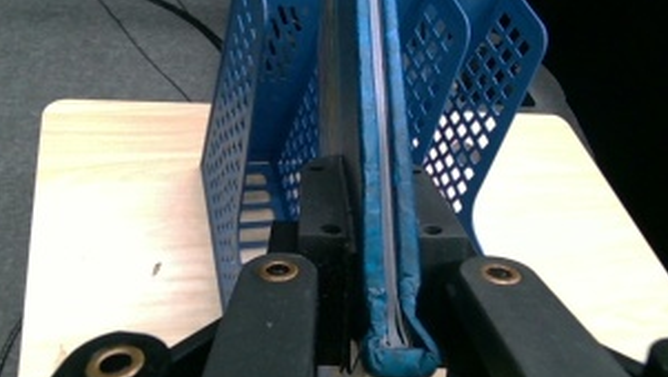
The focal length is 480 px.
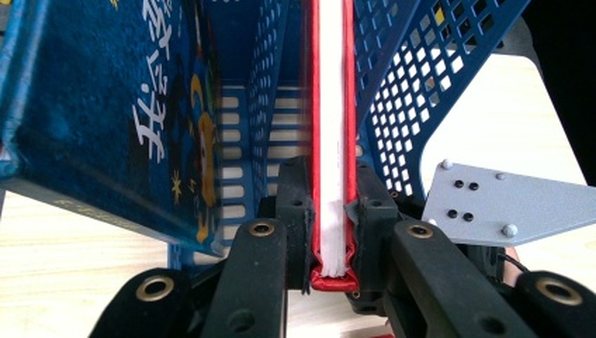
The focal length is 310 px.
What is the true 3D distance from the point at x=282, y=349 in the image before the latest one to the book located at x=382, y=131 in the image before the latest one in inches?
1.7
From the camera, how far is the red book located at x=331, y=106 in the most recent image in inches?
3.6
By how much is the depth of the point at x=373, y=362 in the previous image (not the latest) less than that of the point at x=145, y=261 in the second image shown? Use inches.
9.6
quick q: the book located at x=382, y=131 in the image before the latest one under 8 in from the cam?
Yes.
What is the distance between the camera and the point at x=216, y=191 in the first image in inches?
19.0
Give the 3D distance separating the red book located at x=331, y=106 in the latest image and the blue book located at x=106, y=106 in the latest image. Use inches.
2.6
